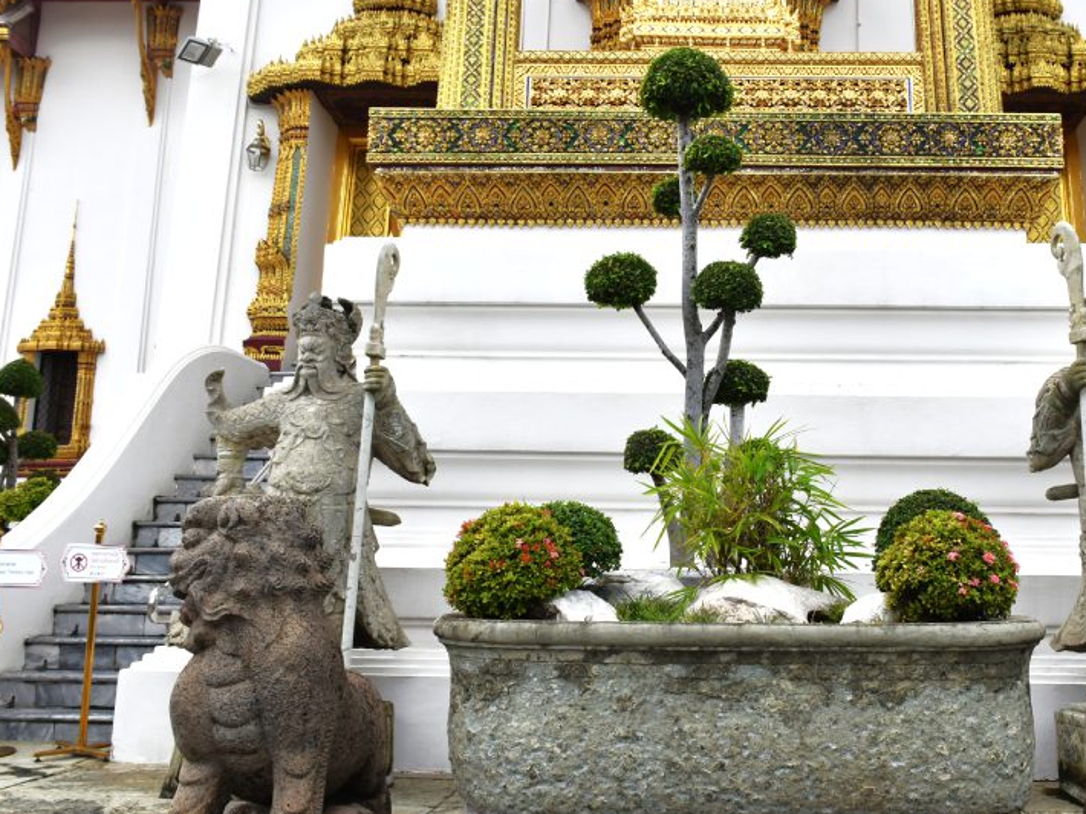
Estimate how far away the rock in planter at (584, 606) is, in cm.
267.8
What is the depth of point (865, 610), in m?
2.717
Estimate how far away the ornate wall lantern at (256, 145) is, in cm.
822.7
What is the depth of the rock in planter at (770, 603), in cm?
271.1
